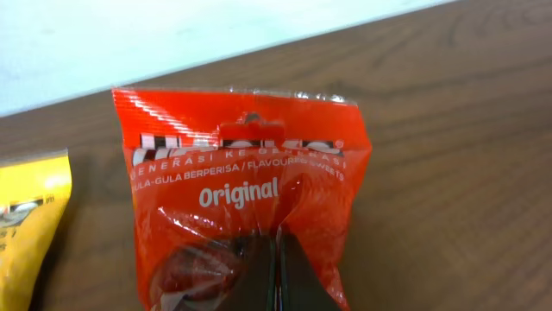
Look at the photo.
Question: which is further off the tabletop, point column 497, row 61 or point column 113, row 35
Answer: Point column 113, row 35.

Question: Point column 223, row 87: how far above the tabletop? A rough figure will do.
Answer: 0.00 meters.

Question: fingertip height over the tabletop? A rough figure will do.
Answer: 0.04 meters.

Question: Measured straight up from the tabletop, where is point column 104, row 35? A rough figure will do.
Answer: 0.03 meters.

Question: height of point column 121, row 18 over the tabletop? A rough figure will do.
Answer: 0.04 meters.

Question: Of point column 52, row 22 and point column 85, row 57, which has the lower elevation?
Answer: Point column 85, row 57.

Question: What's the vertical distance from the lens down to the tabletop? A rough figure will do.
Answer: 0.13 meters.

